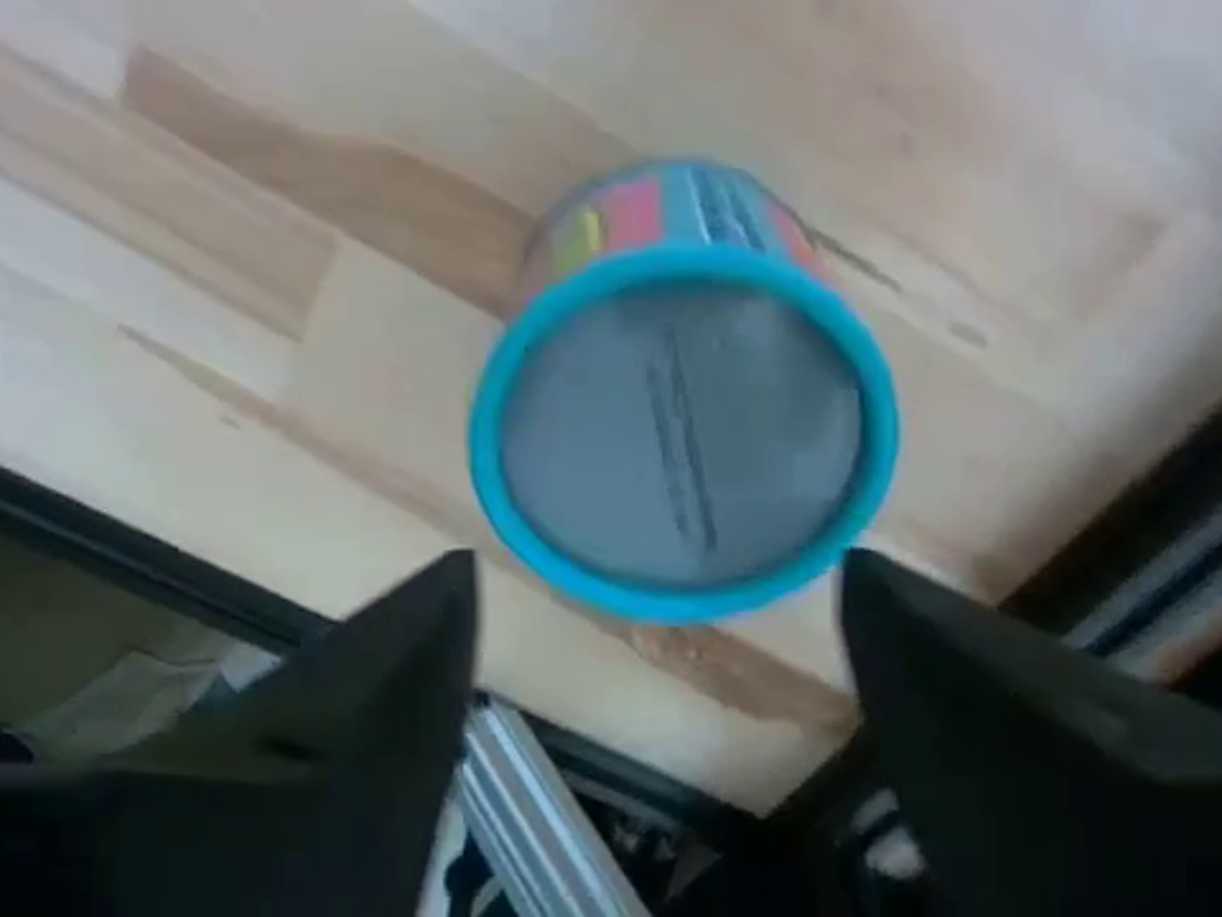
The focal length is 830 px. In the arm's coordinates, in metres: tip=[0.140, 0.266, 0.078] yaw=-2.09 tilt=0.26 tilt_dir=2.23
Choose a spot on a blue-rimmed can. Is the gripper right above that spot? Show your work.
Blue-rimmed can: at (683, 390)
Going straight down, the gripper lands at: (684, 456)
Offset right in the image ≈ -0.001 m
Offset up in the image ≈ 0.011 m
Image right, in the arm's axes = (cos(yaw), sin(yaw)) = (cos(-2.09), sin(-2.09)) = (-0.496, -0.868)
Image up, in the arm's axes = (-sin(yaw), cos(yaw)) = (0.868, -0.496)
Move = offset right × image right + offset up × image up = -0.001 × (-0.496, -0.868) + 0.011 × (0.868, -0.496) = (0.010, -0.005) m
New position = tip + move = (0.140, 0.266) + (0.010, -0.005) = (0.150, 0.261) m
Length of the move = √(0.010² + (-0.005)²) = 0.011 m
Lined up (within 0.02 m)? 0.011 < 0.02, so yes
